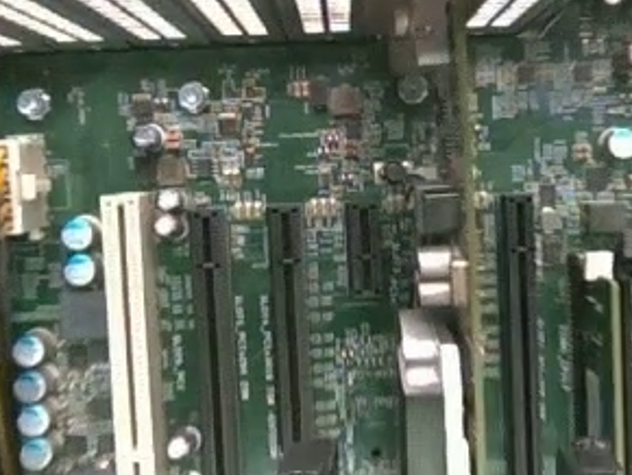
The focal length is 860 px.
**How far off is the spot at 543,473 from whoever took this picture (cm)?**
23.4 cm or so.

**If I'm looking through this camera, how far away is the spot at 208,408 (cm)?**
It's 23.6 cm away.

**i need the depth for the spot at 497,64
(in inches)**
9.0 in or so.

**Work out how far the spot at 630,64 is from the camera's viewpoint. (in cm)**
I'd estimate 22.6 cm.

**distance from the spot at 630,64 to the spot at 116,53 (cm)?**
I'd say 13.9 cm.

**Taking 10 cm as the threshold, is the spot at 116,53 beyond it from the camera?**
yes

